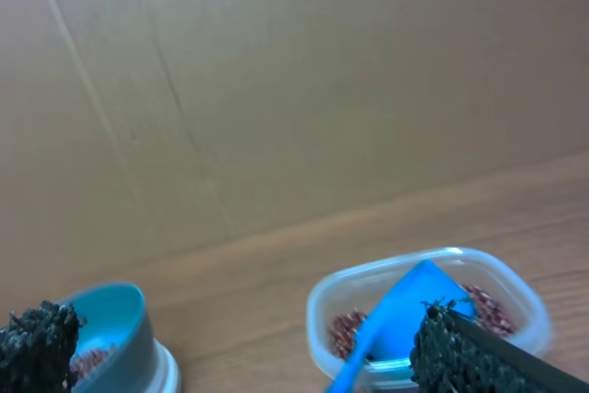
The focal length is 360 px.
(1) Give the two-axis move, ignoring depth, that centers the gripper on the small blue scoop. Report lengths in centimetres.
Solution: right 9.4 centimetres and down 11.0 centimetres
(2) The distance from the gripper fingertips to the bowl seen at (356,287) is what? Report lengths in centimetres.
Solution: about 25.5 centimetres
(3) How much farther forward along the approach axis is the small blue scoop than the fingertips? Report lengths in centimetres.
Solution: about 10.8 centimetres
